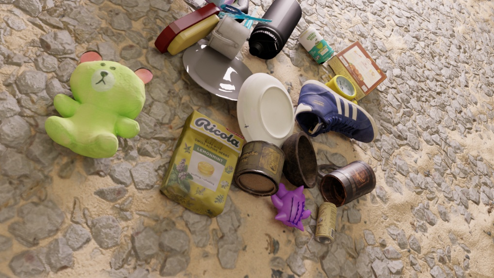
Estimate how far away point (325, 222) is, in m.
0.919
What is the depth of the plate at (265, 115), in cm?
95.9
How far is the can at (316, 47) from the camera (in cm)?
120.7
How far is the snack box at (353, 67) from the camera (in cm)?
127.5
